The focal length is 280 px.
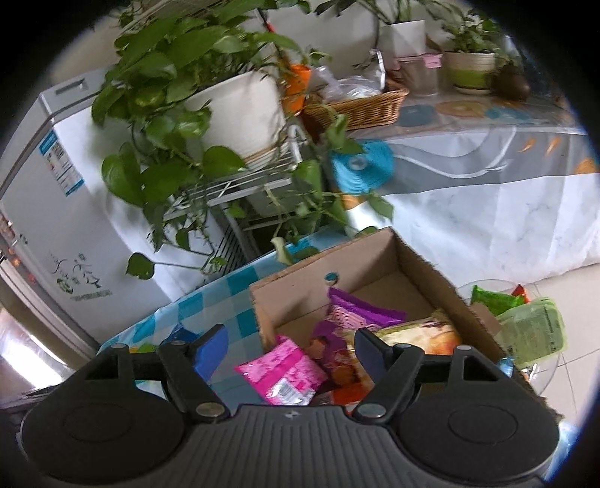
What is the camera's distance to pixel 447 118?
1.304 feet

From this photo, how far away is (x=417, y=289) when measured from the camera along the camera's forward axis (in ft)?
1.050

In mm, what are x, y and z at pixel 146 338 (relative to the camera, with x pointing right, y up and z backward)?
(-269, -151, -452)

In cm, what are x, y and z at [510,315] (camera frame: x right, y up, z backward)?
(39.2, -10.4, -38.0)

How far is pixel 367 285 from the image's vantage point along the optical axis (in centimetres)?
35.5

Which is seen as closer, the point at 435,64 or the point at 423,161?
the point at 423,161

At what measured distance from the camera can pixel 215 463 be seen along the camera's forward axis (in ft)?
0.126

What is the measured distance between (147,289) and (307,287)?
0.338m

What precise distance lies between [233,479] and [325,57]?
0.628m

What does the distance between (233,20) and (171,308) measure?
50.2 centimetres

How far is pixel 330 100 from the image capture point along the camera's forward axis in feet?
1.385

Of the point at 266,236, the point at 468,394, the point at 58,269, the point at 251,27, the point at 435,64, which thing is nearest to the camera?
the point at 468,394

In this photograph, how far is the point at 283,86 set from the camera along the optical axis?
0.400 m

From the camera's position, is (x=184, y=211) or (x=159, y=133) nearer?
(x=159, y=133)

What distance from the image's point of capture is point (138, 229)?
0.444 metres

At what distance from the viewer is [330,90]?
41.8 centimetres

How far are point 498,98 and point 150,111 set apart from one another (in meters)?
0.679

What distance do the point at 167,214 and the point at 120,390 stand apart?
15.68 inches

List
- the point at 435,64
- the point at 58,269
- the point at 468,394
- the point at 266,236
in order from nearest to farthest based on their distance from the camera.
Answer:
1. the point at 468,394
2. the point at 435,64
3. the point at 58,269
4. the point at 266,236

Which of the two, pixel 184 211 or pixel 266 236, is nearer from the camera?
pixel 184 211

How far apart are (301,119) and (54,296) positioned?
32.52 inches

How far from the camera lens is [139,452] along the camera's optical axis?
0.121 ft

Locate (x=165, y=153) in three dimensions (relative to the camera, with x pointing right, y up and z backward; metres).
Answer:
(-0.170, 0.140, -0.332)
